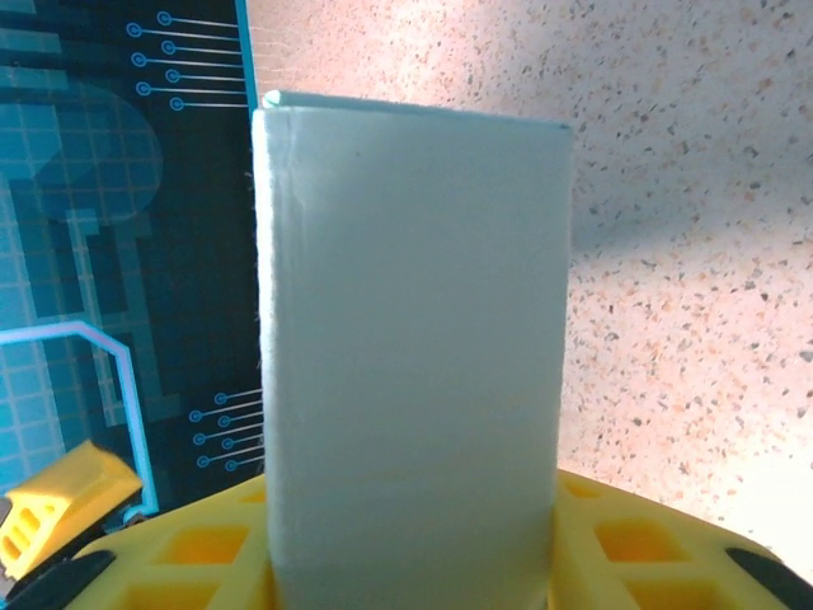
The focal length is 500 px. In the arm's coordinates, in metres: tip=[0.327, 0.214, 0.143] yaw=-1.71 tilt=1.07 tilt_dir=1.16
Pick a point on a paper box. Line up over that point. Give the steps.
Paper box: at (417, 331)
Where the gripper would land: (780, 368)
Offset right in the image ≈ 0.021 m (measured in the arm's xy plane; from this camera angle, the point appears left of the landing spot)
Offset up in the image ≈ 0.038 m
Image right, in the arm's axes = (cos(yaw), sin(yaw)) = (cos(-1.71), sin(-1.71)) = (-0.139, -0.990)
Image up, in the arm's axes = (-sin(yaw), cos(yaw)) = (0.990, -0.139)
Move = offset right · image right + offset up · image up = 0.021 · (-0.139, -0.990) + 0.038 · (0.990, -0.139) = (0.035, -0.026) m
Goal = tip + move = (0.327, 0.214) + (0.035, -0.026) = (0.362, 0.188) m
Distance to move = √(0.035² + (-0.026)²) = 0.044 m
Already lined up (within 0.02 m)? 0.044 ≥ 0.02, so no
